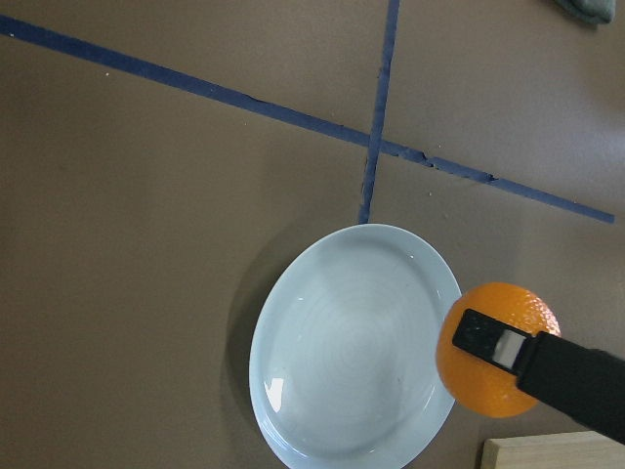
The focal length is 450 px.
Prompt: Estimate depth: point (595, 445). Answer in m. Format: JSON
Response: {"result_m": 0.471}

Prompt: What's the depth of point (410, 121) in this frame? Answer in m. Format: JSON
Response: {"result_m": 0.369}

Prompt: Out of point (572, 123) and point (114, 48), which one is the farther away? Format: JSON
Response: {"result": "point (572, 123)"}

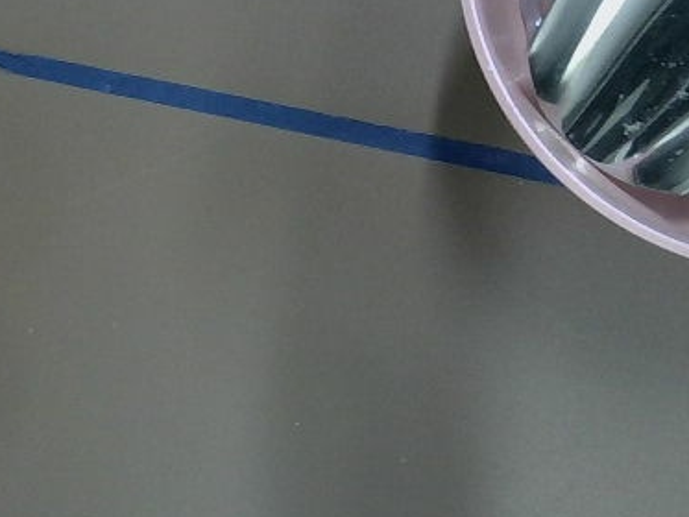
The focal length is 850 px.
Prompt: Estimate depth: point (372, 359). Answer in m. Format: JSON
Response: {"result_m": 0.362}

Prompt: What's the depth of point (459, 205) in this frame? Answer in m. Format: JSON
Response: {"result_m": 0.349}

Prompt: Out of point (560, 516) and point (577, 156), which one is the farther away? Format: JSON
Response: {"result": "point (560, 516)"}

